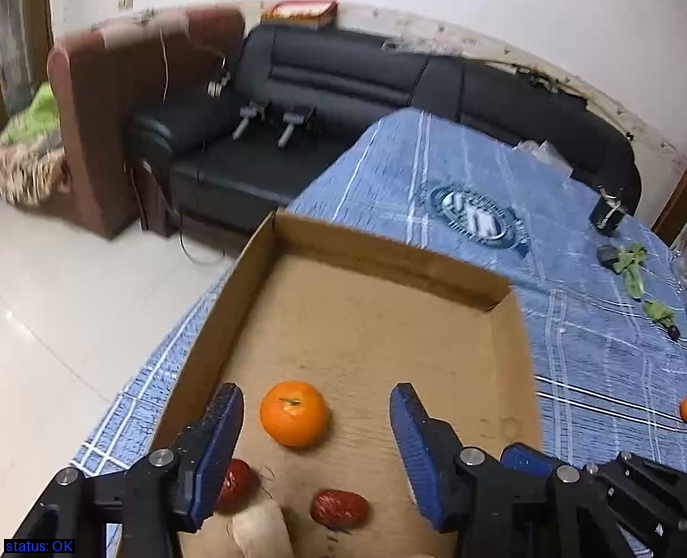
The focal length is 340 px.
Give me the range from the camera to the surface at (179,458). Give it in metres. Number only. 0.070
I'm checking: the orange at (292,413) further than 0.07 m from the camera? Yes
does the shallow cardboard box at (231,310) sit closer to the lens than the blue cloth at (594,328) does Yes
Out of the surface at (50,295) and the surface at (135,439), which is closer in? surface at (135,439)
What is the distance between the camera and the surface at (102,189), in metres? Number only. 1.104
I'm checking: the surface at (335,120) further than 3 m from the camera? No
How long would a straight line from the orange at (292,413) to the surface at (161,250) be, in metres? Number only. 1.381
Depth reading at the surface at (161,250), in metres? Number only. 1.301
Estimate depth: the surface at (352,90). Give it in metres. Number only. 1.206
